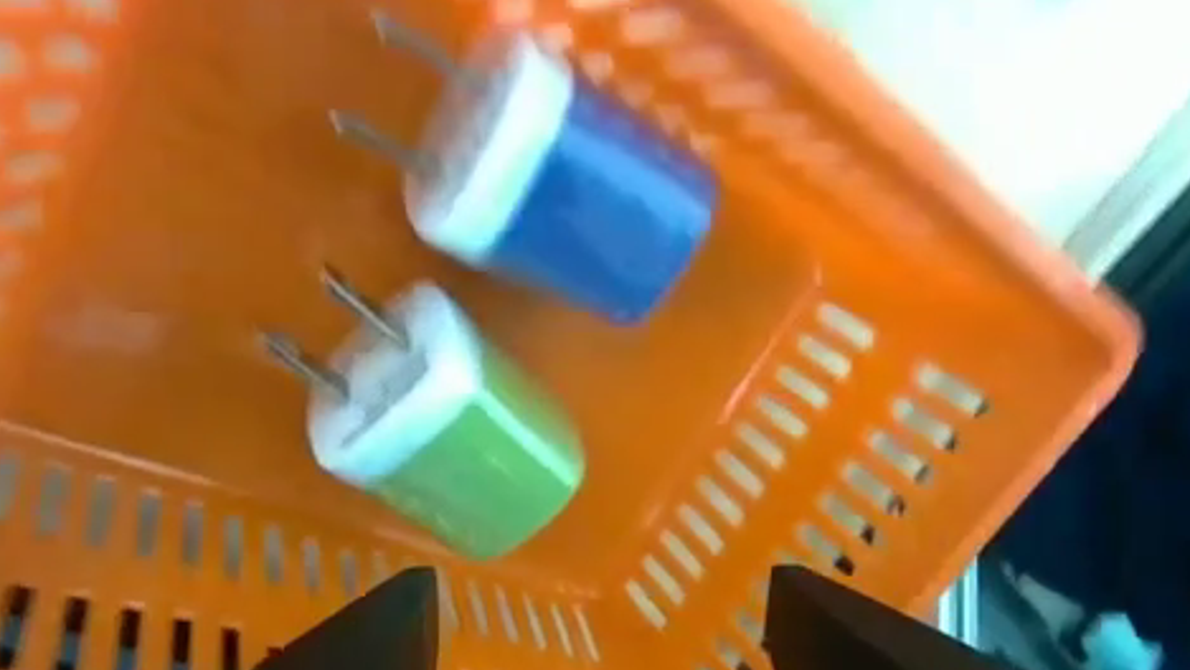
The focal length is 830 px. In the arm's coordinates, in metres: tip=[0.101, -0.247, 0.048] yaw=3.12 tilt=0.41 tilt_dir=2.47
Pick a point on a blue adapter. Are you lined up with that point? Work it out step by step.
Blue adapter: at (567, 176)
Going straight down, the gripper lands at: (538, 475)
Offset right in the picture ≈ 0.003 m
Offset up in the picture ≈ 0.048 m
Picture right, in the arm's axes = (cos(yaw), sin(yaw)) = (cos(3.12), sin(3.12)) = (-1.000, 0.022)
Picture up, in the arm's axes = (-sin(yaw), cos(yaw)) = (-0.022, -1.000)
Move = offset right × picture right + offset up × picture up = 0.003 × (-1.000, 0.022) + 0.048 × (-0.022, -1.000) = (-0.004, -0.048) m
New position = tip + move = (0.101, -0.247) + (-0.004, -0.048) = (0.097, -0.295) m
Length of the move = √((-0.004)² + (-0.048)²) = 0.048 m
Lined up (within 0.02 m)? 0.048 ≥ 0.02, so no
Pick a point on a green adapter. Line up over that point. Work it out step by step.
Green adapter: at (452, 445)
Going straight down, the gripper lands at: (538, 475)
Offset right in the picture ≈ -0.013 m
Offset up in the picture ≈ 0.008 m
Picture right, in the arm's axes = (cos(yaw), sin(yaw)) = (cos(3.12), sin(3.12)) = (-1.000, 0.022)
Picture up, in the arm's axes = (-sin(yaw), cos(yaw)) = (-0.022, -1.000)
Move = offset right × picture right + offset up × picture up = -0.013 × (-1.000, 0.022) + 0.008 × (-0.022, -1.000) = (0.013, -0.008) m
New position = tip + move = (0.101, -0.247) + (0.013, -0.008) = (0.114, -0.255) m
Length of the move = √(0.013² + (-0.008)²) = 0.015 m
Lined up already (within 0.02 m)? 0.015 < 0.02, so yes
